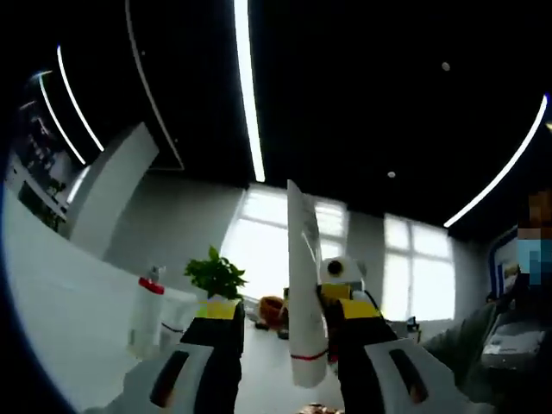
the point at <432, 285> or the point at <172, 204> farther away = point at <172, 204>
the point at <219, 247> z-depth (m) = 2.5
point-to-point distance the point at <354, 250>–the point at <432, 285> (m) = 1.6
viewer distance to the point at <354, 250> (m) = 2.6
